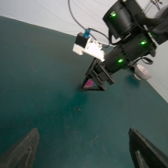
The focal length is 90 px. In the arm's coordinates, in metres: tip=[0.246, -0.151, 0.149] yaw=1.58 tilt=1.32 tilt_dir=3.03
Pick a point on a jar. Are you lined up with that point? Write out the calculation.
Jar: pixel (89, 84)
Where the gripper would land if lowered straight down: (53, 160)
Gap right in the image: about 0.066 m
Gap up in the image: about 0.190 m
Image right, in the arm's axes = (cos(yaw), sin(yaw)) = (cos(1.58), sin(1.58)) = (-0.009, 1.000)
Image up, in the arm's axes = (-sin(yaw), cos(yaw)) = (-1.000, -0.009)
Move = gap right * image right + gap up * image up = 0.066 * (-0.009, 1.000) + 0.190 * (-1.000, -0.009) = (-0.191, 0.064) m
Goal = tip + move = (0.246, -0.151) + (-0.191, 0.064) = (0.055, -0.087) m
Distance to move = sqrt((-0.191)^2 + 0.064^2) = 0.201 m
Lined up (within 0.02 m)? 0.201 >= 0.02, so no
